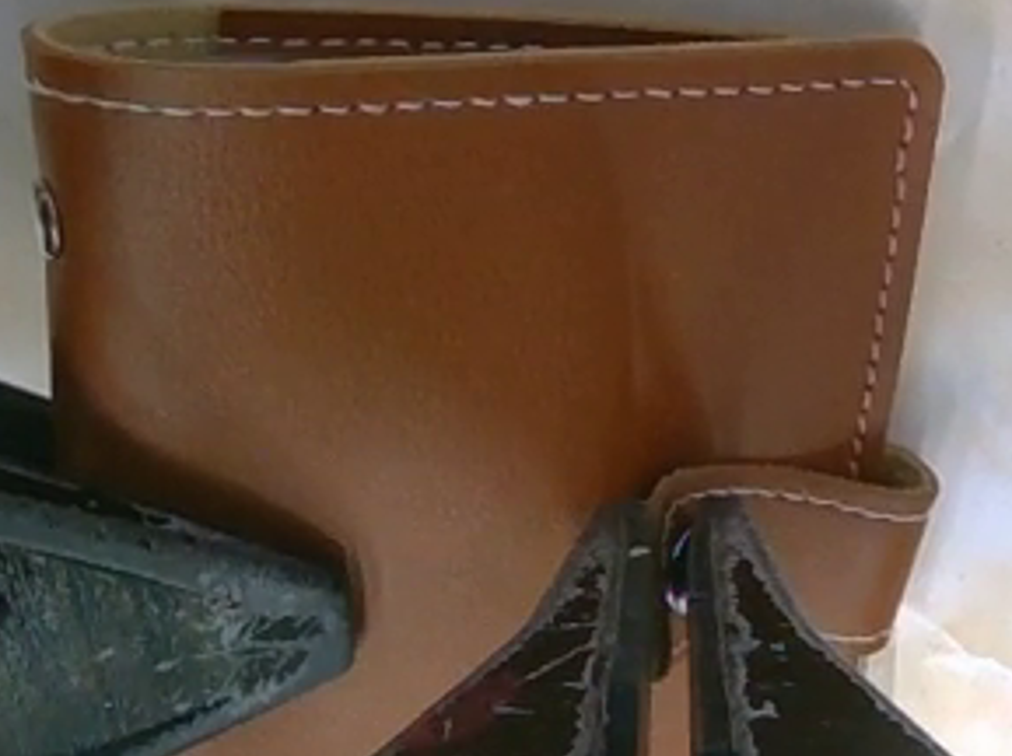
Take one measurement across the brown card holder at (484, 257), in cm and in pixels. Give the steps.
Real size ≈ 7.9 cm
Edges: (57, 411), (891, 411)
Size in the image = 891 - 57 = 834 px
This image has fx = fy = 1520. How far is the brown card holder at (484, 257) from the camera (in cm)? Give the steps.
Distance = focal length * real size / size in the image = 1520 * 7.9 / 834 = 14.4 cm
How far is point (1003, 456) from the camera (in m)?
0.162
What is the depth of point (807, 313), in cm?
14.6
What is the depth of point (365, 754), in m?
0.160
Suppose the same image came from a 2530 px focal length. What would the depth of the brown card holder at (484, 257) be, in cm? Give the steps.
Distance = focal length * real size / size in the image = 2530 * 7.9 / 834 = 24.0 cm
